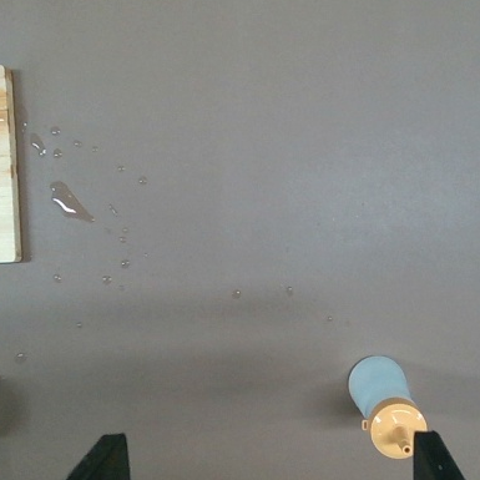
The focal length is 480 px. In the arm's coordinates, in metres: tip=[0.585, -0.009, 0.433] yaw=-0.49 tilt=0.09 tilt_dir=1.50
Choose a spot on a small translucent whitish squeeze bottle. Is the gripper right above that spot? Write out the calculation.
Small translucent whitish squeeze bottle: at (378, 382)
Spot straight below the gripper: (306, 299)
Offset right in the picture ≈ 0.079 m
Offset up in the picture ≈ -0.084 m
Picture right, in the arm's axes = (cos(yaw), sin(yaw)) = (cos(-0.49), sin(-0.49)) = (0.882, -0.471)
Picture up, in the arm's axes = (-sin(yaw), cos(yaw)) = (0.471, 0.882)
Move = offset right × picture right + offset up × picture up = 0.079 × (0.882, -0.471) + (-0.084) × (0.471, 0.882) = (0.030, -0.111) m
Target = tip + move = (0.585, -0.009) + (0.030, -0.111) = (0.615, -0.120) m
Distance to move = √(0.030² + (-0.111)²) = 0.115 m
Lined up (within 0.02 m)? 0.115 ≥ 0.02, so no
